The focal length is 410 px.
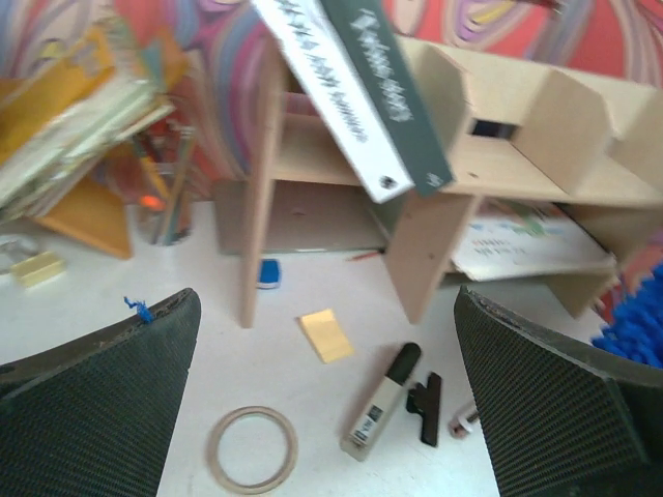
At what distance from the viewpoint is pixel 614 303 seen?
78.0 cm

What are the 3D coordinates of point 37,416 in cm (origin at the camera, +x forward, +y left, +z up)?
(6.6, 4.8, -2.7)

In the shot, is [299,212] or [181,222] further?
[299,212]

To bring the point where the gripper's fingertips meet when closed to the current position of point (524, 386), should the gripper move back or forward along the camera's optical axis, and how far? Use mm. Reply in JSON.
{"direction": "back", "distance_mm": 52}

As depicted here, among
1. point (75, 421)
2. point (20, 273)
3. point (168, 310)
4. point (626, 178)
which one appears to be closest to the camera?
point (75, 421)

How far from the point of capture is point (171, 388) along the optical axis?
12.2 centimetres

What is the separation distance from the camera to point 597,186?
542 mm

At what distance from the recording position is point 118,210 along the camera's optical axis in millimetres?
664

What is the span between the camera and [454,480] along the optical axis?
0.454m

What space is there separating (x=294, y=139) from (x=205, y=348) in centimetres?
28.4

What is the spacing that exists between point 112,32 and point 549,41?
2.670ft

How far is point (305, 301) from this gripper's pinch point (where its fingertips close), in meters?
0.473

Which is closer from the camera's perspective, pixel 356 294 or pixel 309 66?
pixel 309 66

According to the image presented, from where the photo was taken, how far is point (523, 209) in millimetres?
681

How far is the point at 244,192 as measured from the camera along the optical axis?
2.581ft

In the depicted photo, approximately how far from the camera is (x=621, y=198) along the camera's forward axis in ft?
1.747

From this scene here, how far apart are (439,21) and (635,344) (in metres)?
0.699

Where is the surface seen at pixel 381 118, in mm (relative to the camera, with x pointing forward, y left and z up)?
(342, -42, 109)

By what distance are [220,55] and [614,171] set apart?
0.648m

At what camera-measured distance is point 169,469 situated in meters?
0.404

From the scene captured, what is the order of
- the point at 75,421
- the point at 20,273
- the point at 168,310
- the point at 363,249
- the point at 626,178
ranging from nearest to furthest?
1. the point at 75,421
2. the point at 168,310
3. the point at 20,273
4. the point at 626,178
5. the point at 363,249

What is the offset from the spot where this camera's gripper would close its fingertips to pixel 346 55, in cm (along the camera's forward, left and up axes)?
(15.1, -1.3, 16.1)

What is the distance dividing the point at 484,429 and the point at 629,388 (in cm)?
6.7

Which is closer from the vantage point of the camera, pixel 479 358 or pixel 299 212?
pixel 479 358

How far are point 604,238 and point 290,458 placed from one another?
0.592 m

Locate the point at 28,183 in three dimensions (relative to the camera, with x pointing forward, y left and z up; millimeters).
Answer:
(427, 321, 68)

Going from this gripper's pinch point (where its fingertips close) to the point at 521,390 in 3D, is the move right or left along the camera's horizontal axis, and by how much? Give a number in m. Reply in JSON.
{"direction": "right", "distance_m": 0.048}
